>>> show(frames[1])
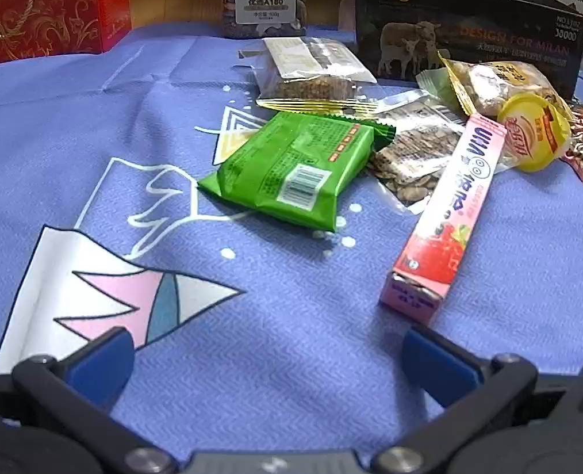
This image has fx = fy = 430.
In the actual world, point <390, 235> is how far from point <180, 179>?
106 mm
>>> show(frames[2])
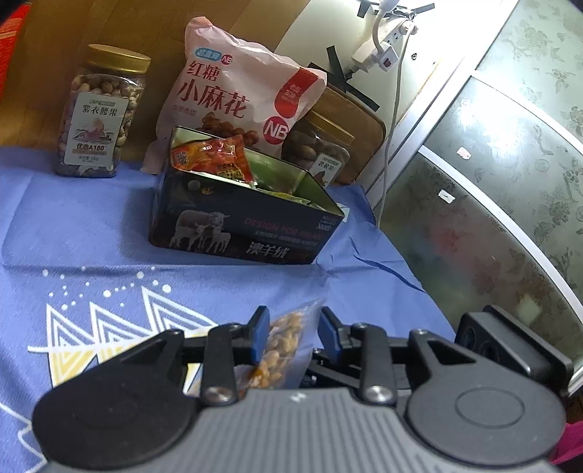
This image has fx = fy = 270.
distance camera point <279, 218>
276 mm
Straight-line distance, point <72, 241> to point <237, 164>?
209 mm
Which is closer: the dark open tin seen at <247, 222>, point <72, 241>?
Point <72, 241>
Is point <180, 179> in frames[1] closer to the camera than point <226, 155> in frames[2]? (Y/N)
Y
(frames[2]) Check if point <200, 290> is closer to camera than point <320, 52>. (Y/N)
Y
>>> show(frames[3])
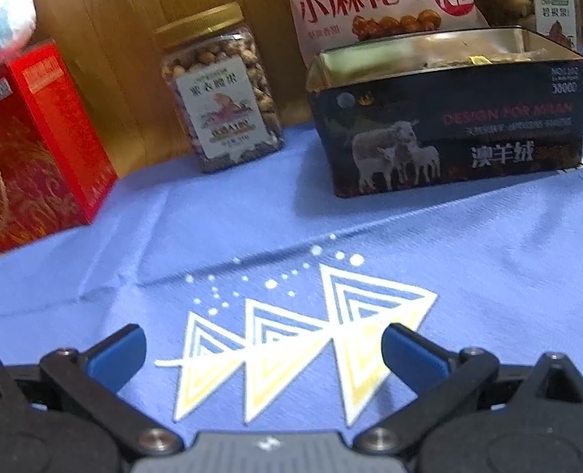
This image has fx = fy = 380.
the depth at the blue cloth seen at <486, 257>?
187 mm
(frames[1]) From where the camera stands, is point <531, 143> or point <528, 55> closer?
Point <531, 143>
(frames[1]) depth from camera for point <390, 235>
192 mm
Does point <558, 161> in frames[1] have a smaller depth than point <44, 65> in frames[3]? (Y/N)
Y
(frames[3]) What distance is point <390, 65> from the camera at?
309 mm
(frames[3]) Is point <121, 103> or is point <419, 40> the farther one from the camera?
Point <121, 103>
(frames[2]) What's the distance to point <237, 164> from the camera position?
314 mm
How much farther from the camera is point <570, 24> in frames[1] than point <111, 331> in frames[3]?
54 mm
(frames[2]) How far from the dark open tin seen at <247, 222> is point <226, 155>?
106 mm
